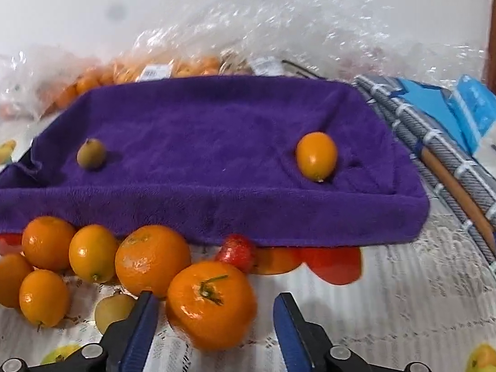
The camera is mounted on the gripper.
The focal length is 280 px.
### How far away does the small orange fruit at x=210, y=298 sit from the point where this was shot, in meters?
0.111 m

### How about the small orange fruit at x=210, y=298, does it exceed 0.02 m across? (yes/no)
yes

